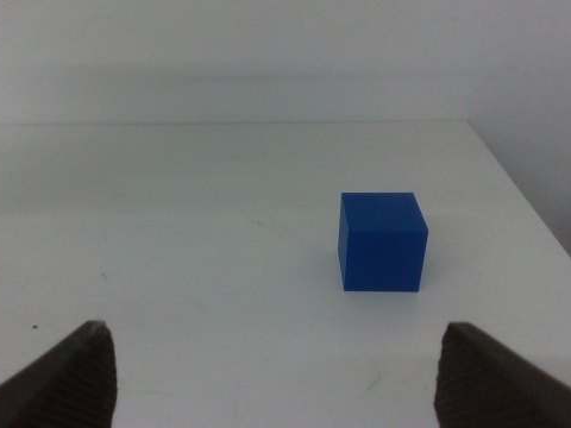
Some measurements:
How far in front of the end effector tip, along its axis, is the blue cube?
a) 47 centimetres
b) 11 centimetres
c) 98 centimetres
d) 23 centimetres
d
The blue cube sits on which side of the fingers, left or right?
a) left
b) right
b
